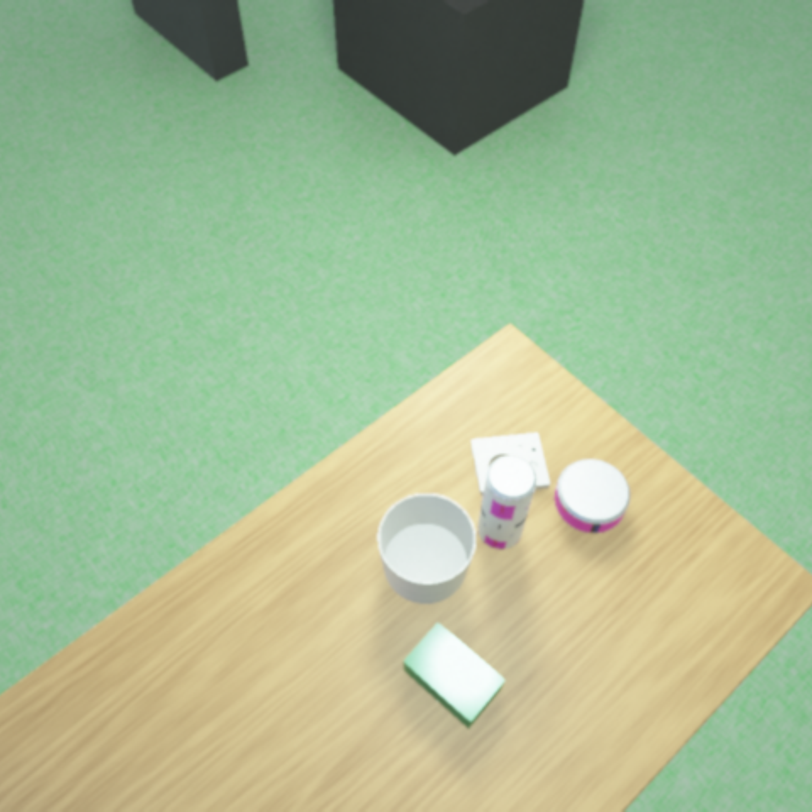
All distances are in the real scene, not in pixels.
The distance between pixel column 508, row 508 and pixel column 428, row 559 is 13.3 cm.
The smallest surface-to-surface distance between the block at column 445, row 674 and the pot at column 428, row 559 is 3.1 cm.
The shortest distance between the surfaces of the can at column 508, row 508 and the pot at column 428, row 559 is 1.9 cm.
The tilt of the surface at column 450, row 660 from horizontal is 0°.
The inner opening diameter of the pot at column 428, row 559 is 10.3 cm.
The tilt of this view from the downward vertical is 33°.
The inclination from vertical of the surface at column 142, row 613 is 90°.
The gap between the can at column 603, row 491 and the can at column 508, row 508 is 4.7 cm.
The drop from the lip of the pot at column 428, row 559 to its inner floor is 6.8 cm.
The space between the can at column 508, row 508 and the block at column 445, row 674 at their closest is 11.9 cm.
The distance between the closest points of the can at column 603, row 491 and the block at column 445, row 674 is 20.1 cm.
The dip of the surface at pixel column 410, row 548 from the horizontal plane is 0°.
